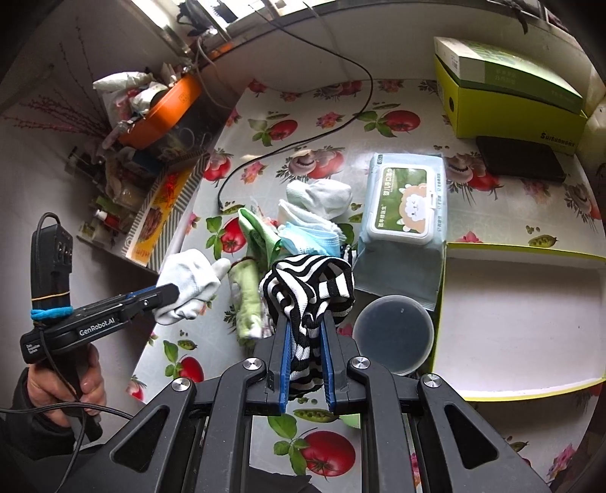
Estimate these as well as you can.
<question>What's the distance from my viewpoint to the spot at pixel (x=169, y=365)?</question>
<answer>approx. 346 millimetres</answer>
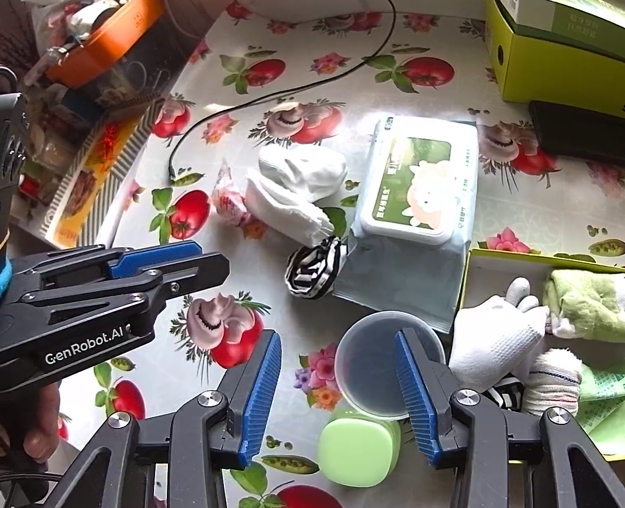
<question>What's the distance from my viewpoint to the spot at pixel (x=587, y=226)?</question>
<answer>approx. 214 millimetres</answer>
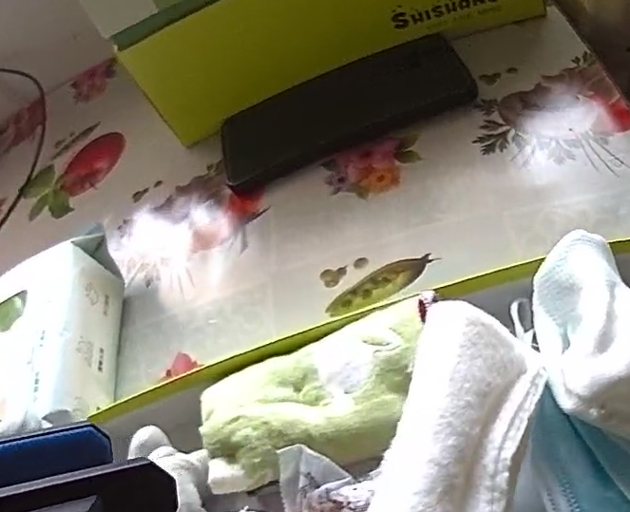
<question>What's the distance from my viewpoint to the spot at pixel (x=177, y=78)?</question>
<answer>approx. 377 millimetres</answer>
